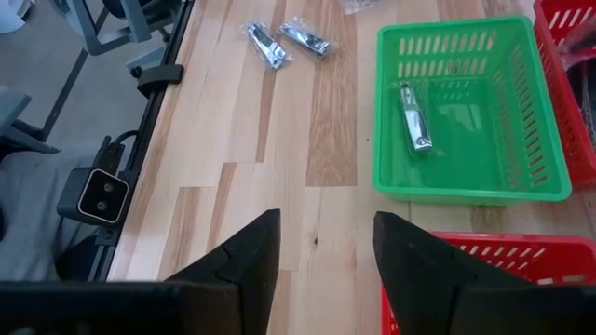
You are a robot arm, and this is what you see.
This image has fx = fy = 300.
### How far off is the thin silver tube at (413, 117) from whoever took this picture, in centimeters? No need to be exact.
I'd estimate 27 cm.

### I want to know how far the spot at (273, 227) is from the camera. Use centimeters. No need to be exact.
Looks like 9 cm.

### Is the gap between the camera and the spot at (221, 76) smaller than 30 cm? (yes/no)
no

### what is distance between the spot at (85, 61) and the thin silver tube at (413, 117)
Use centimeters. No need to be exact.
Estimated: 224 cm.

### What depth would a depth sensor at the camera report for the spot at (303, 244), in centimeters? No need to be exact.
The depth is 26 cm.

